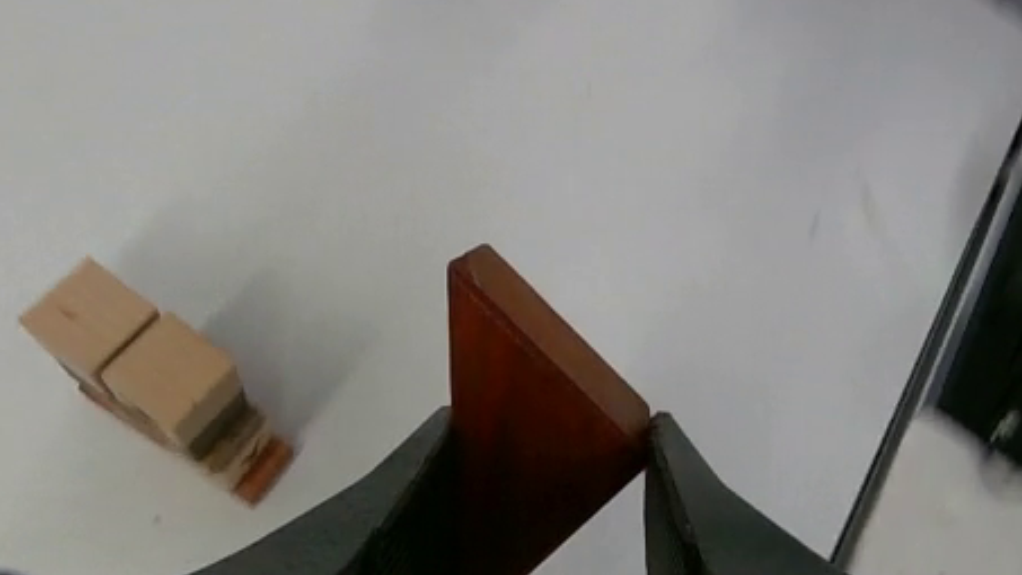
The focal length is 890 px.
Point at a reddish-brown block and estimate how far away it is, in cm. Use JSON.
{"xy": [549, 422], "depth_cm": 13.1}
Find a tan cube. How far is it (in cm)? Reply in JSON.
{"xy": [172, 377], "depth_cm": 29.1}
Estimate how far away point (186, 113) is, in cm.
45.1
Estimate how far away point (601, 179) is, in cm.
51.3
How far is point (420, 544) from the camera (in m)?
0.09
